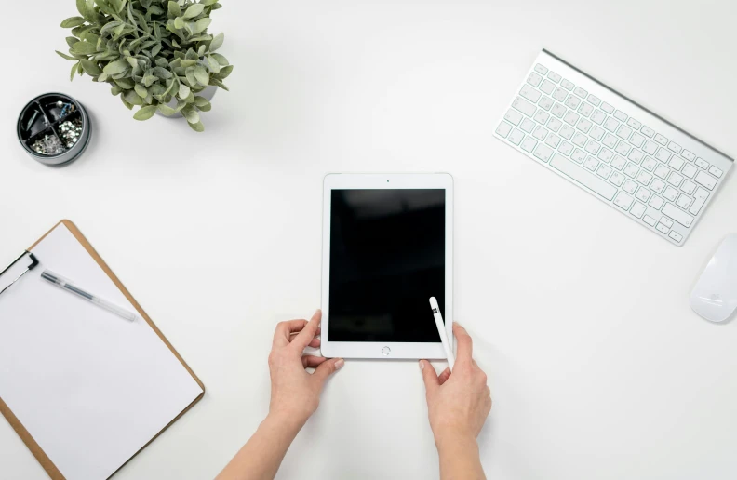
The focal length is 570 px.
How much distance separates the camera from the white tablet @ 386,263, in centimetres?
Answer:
74 cm.
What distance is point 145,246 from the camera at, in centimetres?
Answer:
76 cm.
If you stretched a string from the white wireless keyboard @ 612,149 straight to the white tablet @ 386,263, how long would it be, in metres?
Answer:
0.33 m.
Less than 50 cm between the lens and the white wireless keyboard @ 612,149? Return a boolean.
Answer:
False
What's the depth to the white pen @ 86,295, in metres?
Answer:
0.75 m.
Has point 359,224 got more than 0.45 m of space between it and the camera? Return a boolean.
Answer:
True
